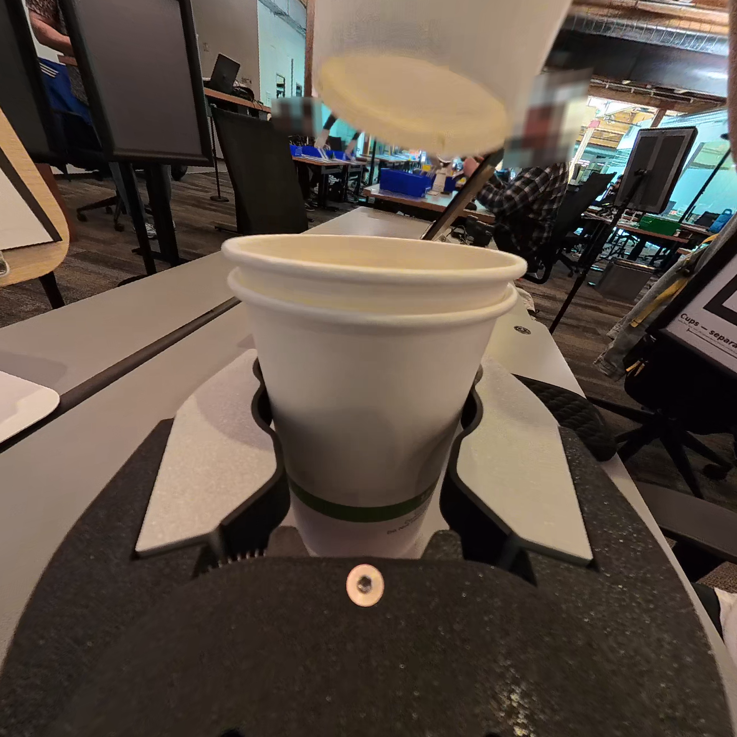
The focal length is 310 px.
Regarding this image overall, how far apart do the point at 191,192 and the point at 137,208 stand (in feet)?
11.29

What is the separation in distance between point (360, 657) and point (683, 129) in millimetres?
2027

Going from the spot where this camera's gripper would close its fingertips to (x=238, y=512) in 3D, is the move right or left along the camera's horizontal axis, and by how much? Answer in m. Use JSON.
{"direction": "left", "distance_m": 0.026}

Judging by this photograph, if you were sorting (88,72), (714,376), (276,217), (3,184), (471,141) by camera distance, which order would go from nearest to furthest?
(471,141) < (3,184) < (88,72) < (714,376) < (276,217)

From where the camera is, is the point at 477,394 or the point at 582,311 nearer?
the point at 477,394

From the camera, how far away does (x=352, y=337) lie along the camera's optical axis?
0.07m

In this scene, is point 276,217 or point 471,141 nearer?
point 471,141

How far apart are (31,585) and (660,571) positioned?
0.997 ft

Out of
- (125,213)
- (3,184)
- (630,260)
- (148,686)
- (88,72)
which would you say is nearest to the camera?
(148,686)

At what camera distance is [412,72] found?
79 mm

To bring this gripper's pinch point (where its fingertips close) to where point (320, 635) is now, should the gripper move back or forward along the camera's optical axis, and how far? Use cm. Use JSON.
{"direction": "back", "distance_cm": 10.0}

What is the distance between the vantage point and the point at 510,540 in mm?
60

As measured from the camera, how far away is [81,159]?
250.8 cm

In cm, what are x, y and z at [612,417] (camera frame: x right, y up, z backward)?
(133.1, -26.5, -169.0)

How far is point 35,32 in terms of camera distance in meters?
1.79

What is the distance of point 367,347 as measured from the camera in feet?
0.22

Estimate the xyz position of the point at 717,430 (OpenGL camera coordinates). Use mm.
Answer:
(1078, -192, -954)

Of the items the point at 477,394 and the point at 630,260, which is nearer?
the point at 477,394

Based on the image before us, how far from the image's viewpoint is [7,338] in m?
0.36

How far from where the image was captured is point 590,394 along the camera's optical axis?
180.8cm

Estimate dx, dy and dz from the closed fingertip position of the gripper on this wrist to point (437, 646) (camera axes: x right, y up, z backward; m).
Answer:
(0.010, -0.047, 0.101)

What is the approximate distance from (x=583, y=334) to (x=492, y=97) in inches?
120.86

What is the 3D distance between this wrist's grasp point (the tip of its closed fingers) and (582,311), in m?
3.64

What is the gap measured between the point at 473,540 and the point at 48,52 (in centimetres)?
546.8

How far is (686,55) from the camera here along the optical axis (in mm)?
4152

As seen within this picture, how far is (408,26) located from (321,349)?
0.254 feet

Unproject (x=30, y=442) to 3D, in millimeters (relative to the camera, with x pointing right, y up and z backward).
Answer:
(-284, -62, -260)
